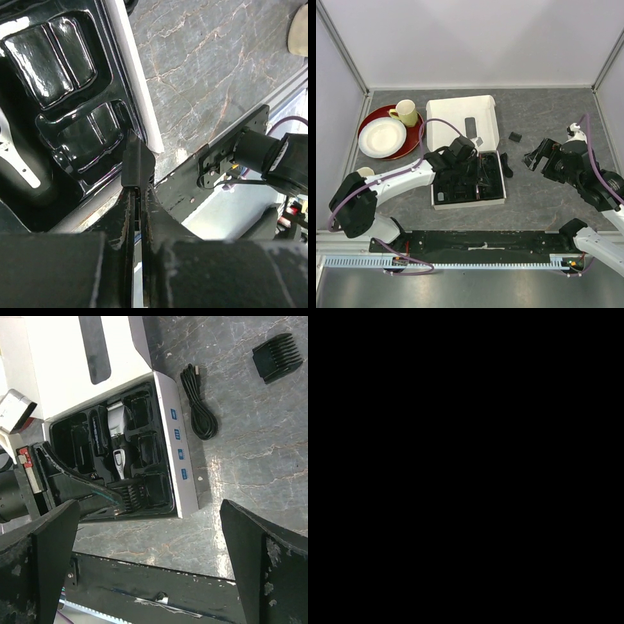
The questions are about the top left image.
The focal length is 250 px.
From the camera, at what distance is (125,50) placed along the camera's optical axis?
0.539 ft

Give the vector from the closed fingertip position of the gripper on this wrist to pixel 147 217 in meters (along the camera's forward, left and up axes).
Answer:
(-0.060, -0.007, -0.003)

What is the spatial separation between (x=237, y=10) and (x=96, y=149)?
268 millimetres

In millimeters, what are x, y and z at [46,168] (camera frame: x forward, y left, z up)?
(174, 76, -10)

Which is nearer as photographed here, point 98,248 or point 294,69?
point 98,248

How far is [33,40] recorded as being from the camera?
13.4 cm

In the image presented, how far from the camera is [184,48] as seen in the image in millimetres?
283

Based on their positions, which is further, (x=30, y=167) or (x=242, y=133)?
(x=242, y=133)

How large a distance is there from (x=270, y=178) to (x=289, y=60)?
0.847 feet

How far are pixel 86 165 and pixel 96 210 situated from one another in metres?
0.04

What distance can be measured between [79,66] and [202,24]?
19.0cm

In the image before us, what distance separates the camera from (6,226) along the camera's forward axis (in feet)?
0.52

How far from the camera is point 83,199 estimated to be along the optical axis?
7.57 inches

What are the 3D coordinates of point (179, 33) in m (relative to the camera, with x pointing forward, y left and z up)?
(0.270, -0.027, 0.129)

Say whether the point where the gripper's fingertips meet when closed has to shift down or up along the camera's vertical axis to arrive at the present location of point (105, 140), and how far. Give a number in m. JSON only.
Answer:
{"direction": "up", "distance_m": 0.030}

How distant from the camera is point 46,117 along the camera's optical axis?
0.501 ft

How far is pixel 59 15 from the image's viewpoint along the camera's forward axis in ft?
0.44

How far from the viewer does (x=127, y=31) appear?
0.16 m

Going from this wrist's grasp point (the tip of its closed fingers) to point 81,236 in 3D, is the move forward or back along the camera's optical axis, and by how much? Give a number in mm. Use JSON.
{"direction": "back", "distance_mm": 116}

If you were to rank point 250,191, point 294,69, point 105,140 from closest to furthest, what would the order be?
point 105,140, point 294,69, point 250,191

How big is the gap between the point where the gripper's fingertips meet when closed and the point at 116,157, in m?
0.06

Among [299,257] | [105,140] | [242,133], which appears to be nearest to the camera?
[299,257]

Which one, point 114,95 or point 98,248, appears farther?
point 114,95

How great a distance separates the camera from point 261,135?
0.41 metres

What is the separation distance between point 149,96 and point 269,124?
41.1 centimetres

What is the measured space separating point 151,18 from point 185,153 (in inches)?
7.30

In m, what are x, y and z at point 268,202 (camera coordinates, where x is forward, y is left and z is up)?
(0.746, -0.331, -0.143)
